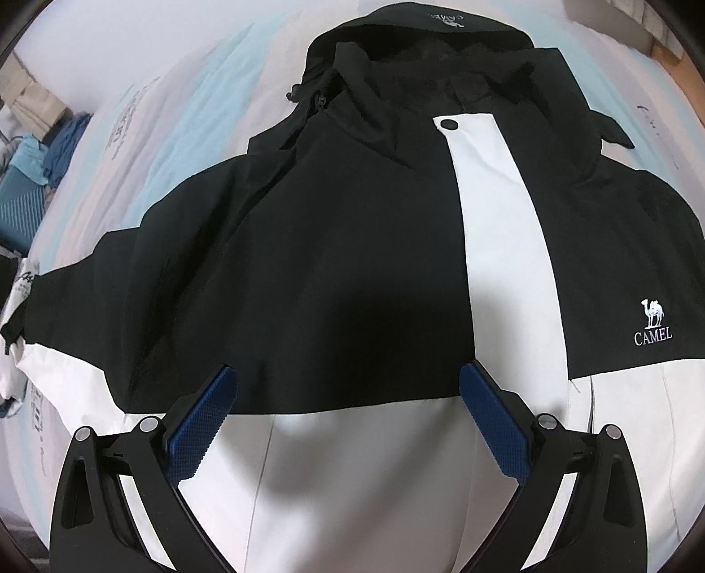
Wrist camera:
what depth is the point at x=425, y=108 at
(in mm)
I'd say 189 mm.

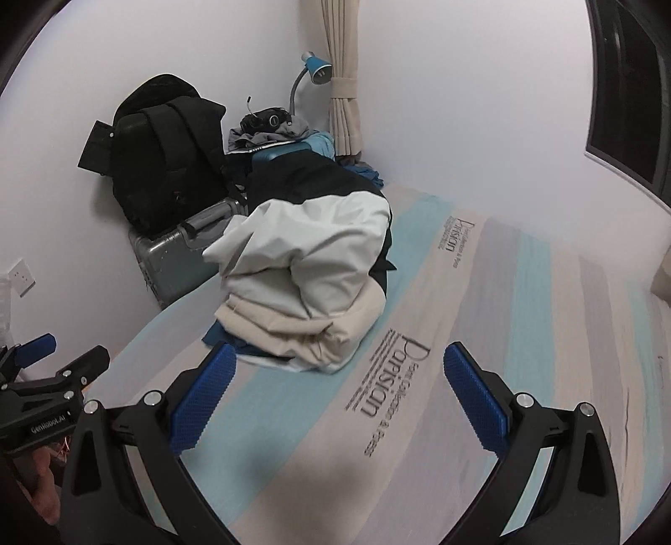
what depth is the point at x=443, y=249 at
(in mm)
I'd say 747 mm.

